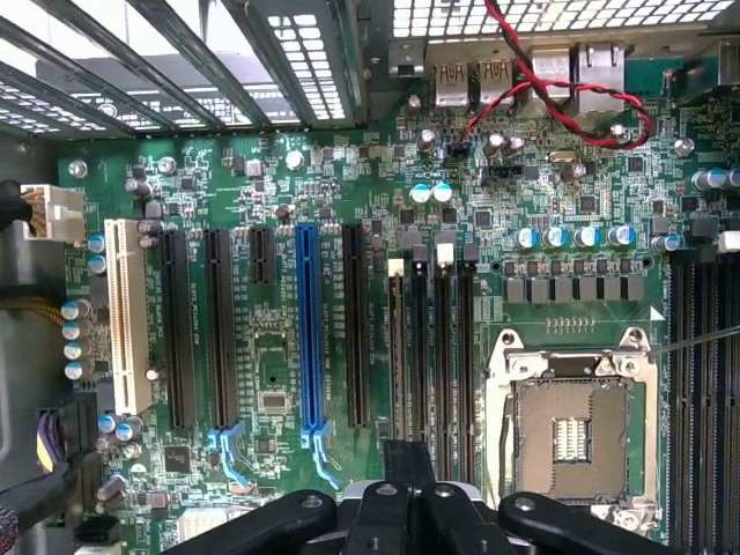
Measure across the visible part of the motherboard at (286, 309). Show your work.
Actual span ≈ 27.0 cm
Opposite edges: (72, 315), (673, 300)
Apparent span = √((673 − 72)² + (315 − 300)²) = 601 px
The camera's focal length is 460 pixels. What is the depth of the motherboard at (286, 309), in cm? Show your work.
Distance from the camera = focal length × actual span / apparent span = 460 × 27.0 / 601 = 20.7 cm
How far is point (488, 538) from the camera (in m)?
0.079
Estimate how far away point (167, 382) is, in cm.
20.4
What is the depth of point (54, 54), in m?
0.126
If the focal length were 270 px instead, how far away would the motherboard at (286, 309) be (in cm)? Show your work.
Distance from the camera = focal length × actual span / apparent span = 270 × 27.0 / 601 = 12.1 cm
